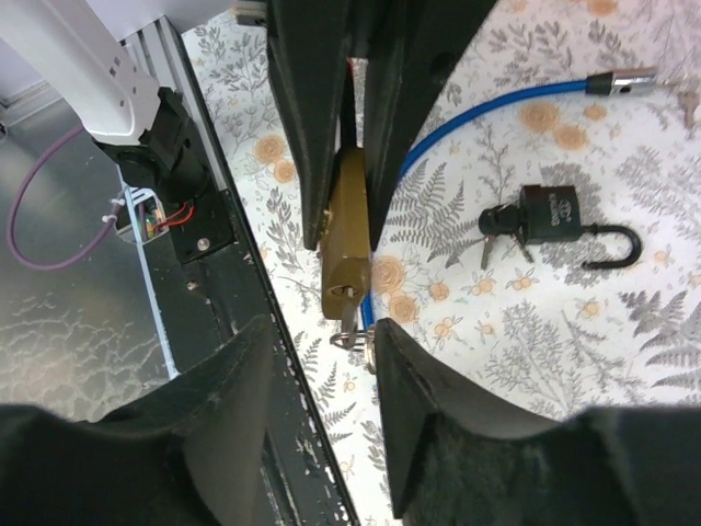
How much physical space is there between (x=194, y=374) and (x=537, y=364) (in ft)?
1.300

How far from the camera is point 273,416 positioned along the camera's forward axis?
0.458 meters

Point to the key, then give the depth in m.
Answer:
[498,223], 0.463 m

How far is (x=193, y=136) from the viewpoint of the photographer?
1.959ft

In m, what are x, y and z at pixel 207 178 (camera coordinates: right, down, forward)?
(-0.171, -0.101, 0.558)

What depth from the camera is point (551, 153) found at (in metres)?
0.498

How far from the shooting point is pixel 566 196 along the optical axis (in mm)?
453

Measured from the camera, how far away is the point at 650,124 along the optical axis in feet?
1.604

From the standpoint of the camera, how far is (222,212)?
543 millimetres

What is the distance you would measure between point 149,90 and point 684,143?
0.513 metres

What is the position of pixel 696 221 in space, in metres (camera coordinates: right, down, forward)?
(0.317, -0.038, 0.448)

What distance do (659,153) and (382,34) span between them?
436 mm

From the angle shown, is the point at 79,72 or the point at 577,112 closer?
the point at 79,72

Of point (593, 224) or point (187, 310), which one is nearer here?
point (593, 224)

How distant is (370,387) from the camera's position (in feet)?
1.479

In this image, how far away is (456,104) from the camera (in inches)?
21.29

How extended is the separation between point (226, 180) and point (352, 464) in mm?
350

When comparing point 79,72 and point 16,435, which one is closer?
point 16,435
